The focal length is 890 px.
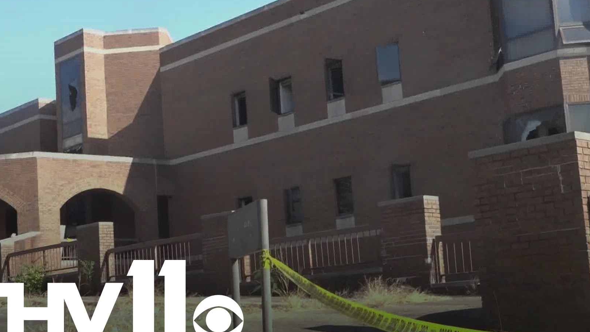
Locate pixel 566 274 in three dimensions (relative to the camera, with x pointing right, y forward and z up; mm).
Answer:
(2823, 9187, -1122)

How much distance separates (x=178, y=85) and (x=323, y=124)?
876cm

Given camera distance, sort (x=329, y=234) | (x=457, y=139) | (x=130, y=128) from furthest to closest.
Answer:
(x=130, y=128) → (x=457, y=139) → (x=329, y=234)

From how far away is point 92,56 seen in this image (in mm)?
39591

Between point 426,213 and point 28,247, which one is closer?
point 426,213

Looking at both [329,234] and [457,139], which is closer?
[329,234]

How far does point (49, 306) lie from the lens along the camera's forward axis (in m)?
12.8

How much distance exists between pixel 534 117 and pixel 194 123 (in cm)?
1619

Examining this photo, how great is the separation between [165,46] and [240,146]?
6.98m

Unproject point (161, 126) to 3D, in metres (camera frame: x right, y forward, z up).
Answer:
(-5.88, 38.91, 1.74)

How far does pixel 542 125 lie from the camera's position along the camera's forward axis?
77.4ft

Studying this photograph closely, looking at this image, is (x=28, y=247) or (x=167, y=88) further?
(x=167, y=88)

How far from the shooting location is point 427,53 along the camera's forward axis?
90.7 feet

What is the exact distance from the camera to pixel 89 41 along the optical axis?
39658 millimetres

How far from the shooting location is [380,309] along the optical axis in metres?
13.5

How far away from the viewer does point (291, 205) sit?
31.7m

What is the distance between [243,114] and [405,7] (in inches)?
344

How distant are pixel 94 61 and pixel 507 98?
21355mm

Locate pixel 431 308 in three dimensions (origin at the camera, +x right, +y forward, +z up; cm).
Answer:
(204, 1317, -212)

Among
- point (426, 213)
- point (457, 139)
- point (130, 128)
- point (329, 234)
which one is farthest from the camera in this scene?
point (130, 128)

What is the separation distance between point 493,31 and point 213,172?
44.3ft

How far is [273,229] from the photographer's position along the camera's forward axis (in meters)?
31.9

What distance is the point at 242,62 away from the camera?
33.9m
